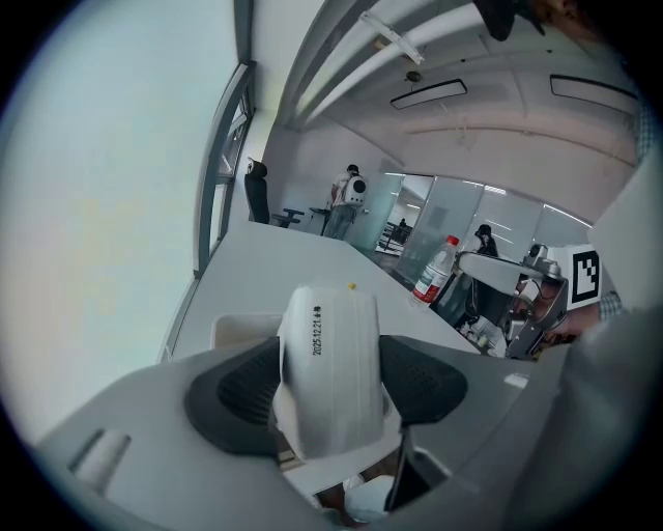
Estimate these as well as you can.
Relative to the camera, the packet at pixel (333, 379) sits at a depth of 7.2 cm.
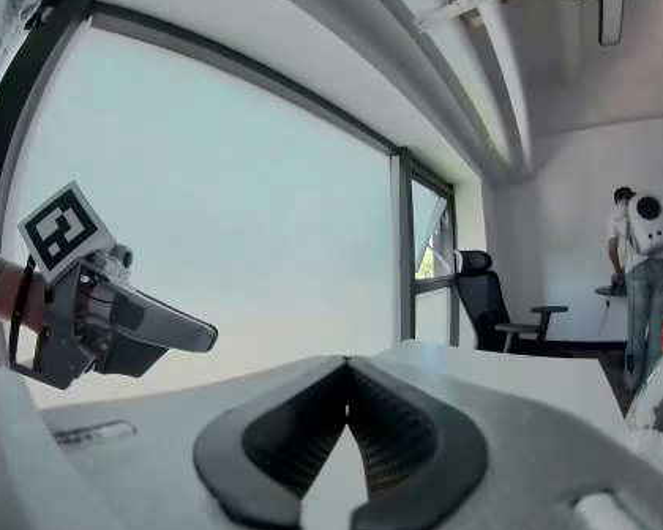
Relative to the camera, the point at (292, 251) sits at a depth of 93.2 cm.
